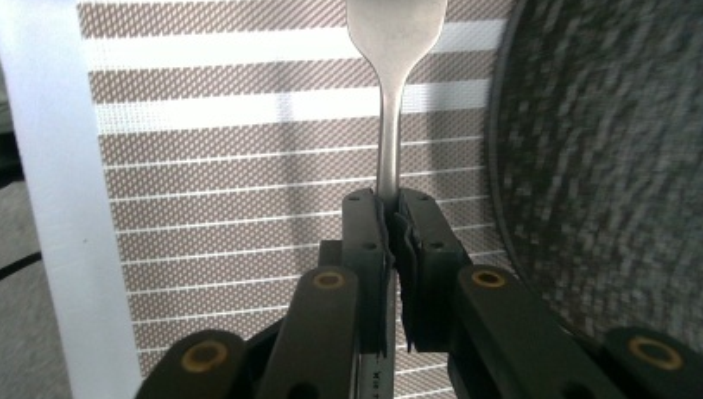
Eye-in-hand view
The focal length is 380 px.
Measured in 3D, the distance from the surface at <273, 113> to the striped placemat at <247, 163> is 0.02 meters.
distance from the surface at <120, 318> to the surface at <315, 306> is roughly 0.13 meters
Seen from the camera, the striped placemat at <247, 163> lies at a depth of 0.15 meters.
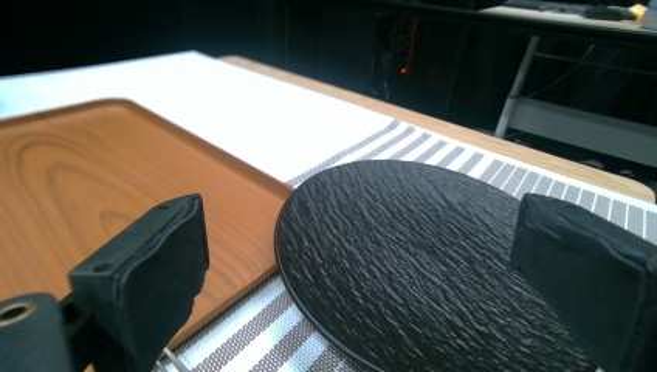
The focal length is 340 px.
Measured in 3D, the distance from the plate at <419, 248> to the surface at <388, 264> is 0.03 meters.
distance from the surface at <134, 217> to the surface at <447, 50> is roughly 1.85 meters
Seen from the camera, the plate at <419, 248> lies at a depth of 0.24 meters.
